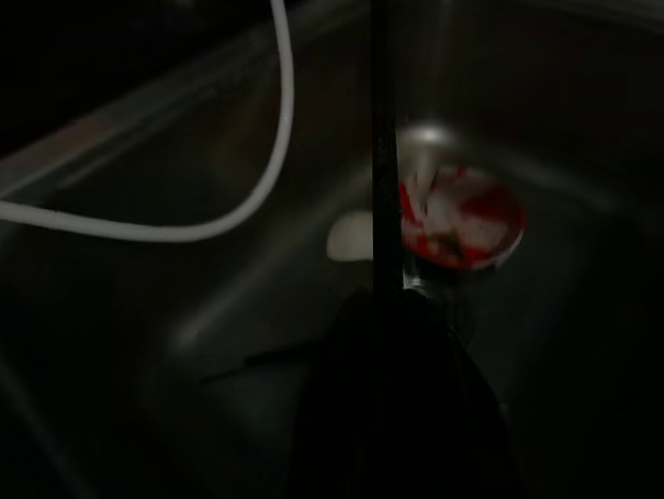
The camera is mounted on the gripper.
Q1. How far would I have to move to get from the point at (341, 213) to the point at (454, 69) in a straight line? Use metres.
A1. 0.187 metres

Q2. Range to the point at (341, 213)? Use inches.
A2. 17.7 inches

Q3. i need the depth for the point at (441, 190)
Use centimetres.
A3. 43.5 centimetres

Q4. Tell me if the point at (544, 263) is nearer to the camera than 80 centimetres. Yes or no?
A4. Yes

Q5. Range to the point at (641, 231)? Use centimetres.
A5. 41.2 centimetres

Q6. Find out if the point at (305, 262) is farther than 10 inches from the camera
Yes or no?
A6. Yes

